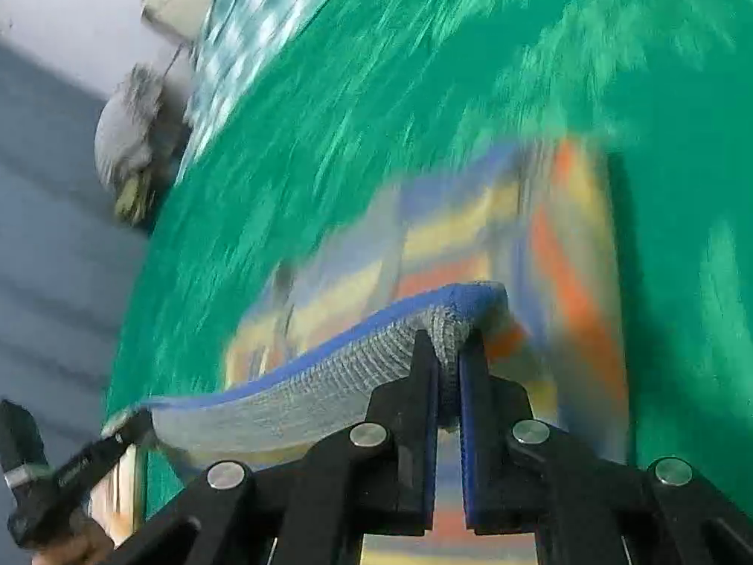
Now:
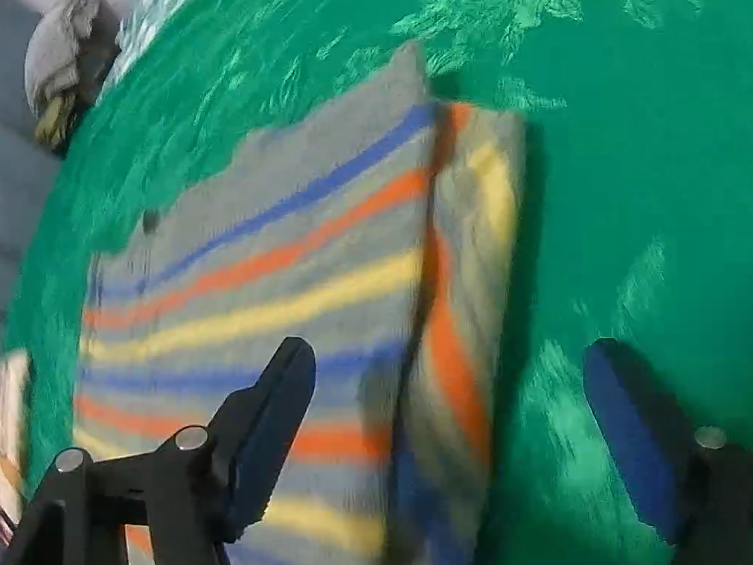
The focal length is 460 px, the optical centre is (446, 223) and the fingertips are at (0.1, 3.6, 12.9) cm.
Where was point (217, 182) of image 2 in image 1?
[355, 231]
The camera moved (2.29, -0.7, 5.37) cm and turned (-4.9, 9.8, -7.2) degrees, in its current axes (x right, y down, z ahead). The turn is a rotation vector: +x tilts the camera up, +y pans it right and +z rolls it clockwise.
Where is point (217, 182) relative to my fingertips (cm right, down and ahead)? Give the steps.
Same point in image 1: (355, 231)
Lens distortion: too large to triangulate
Depth: about 25.3 cm
Right of the camera: about -13.9 cm
Down from the camera: about -2.5 cm
From the fingertips = (right, down, depth) - fingertips = (-13.9, -2.5, 25.3) - (0.1, 3.6, 12.9) = (-14.0, -6.1, 12.4) cm
Is that point where the fingertips would close? no
